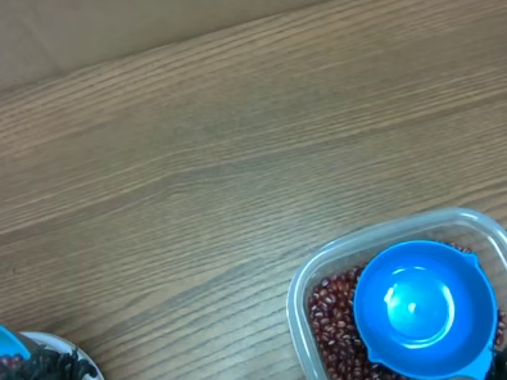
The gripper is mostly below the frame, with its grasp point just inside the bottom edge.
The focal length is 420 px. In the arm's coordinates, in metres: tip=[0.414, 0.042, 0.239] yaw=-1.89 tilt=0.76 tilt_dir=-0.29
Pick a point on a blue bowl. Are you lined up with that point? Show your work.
Blue bowl: at (425, 308)
Where the gripper would land, going straight down: (294, 366)
Offset right in the picture: about 0.091 m
Offset up in the picture: about 0.039 m
Picture right, in the arm's axes = (cos(yaw), sin(yaw)) = (cos(-1.89), sin(-1.89)) = (-0.314, -0.949)
Picture up, in the arm's axes = (-sin(yaw), cos(yaw)) = (0.949, -0.314)
Move = offset right * picture right + offset up * picture up = 0.091 * (-0.314, -0.949) + 0.039 * (0.949, -0.314) = (0.008, -0.099) m
Goal = tip + move = (0.414, 0.042) + (0.008, -0.099) = (0.422, -0.057) m
Length of the move = sqrt(0.008^2 + (-0.099)^2) = 0.099 m
Lined up (within 0.02 m)? 0.099 >= 0.02, so no
